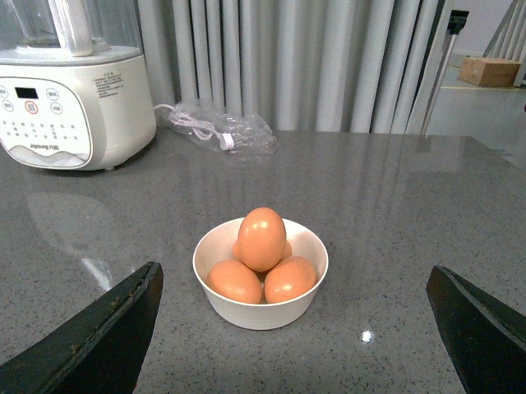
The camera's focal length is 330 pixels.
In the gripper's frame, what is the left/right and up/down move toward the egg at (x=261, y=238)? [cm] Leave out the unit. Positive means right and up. (-1.0, -9.6)
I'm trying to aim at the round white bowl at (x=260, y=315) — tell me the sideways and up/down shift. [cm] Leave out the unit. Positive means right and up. (-1.0, -13.6)
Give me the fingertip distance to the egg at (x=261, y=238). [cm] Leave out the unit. 17.7
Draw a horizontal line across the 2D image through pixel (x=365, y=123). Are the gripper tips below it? yes
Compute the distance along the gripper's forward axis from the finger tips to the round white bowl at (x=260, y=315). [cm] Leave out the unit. 10.0
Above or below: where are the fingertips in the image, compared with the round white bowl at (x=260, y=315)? above
